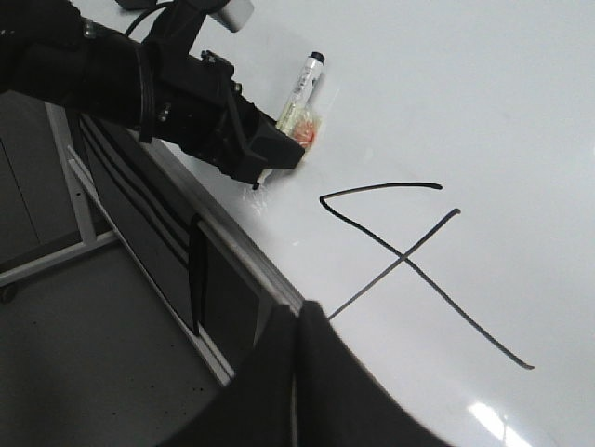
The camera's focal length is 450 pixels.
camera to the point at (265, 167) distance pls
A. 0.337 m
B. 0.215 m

A. 0.337 m

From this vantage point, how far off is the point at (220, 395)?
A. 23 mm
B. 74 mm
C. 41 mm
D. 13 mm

B. 74 mm

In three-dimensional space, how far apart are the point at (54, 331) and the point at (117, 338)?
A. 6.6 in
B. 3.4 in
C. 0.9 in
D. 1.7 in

A. 6.6 in

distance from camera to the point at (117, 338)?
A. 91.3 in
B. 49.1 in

B. 49.1 in

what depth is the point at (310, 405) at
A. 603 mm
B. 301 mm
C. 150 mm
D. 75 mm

D. 75 mm

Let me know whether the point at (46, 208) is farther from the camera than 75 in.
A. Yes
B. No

B. No

